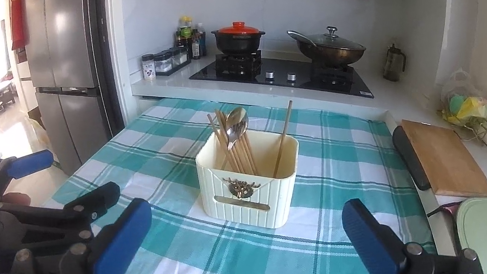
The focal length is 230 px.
(1) To get the cream utensil holder near [248, 188] over to the wok, would it have to move closer to the camera or farther from the camera?
1: farther 2: closer
Solution: 1
(2) Toward the cream utensil holder near [248, 188] in the image: is the wok moved up or down?
1: up 2: down
Solution: 2
(3) hey, quick one: which side does the fridge near [61, 40] need to scoot toward to be centred horizontally in the picture?
1: left 2: right
Solution: 2
(4) If someone dragged the fridge near [61, 40] to the cream utensil holder near [248, 188], would that drag bring the object closer to the camera or farther from it?
1: farther 2: closer
Solution: 2
(5) Which way across the photo must the wok be dragged so that it reaches the red-lidded pot near [238, 40]? Select right or left.
1: right 2: left
Solution: 2
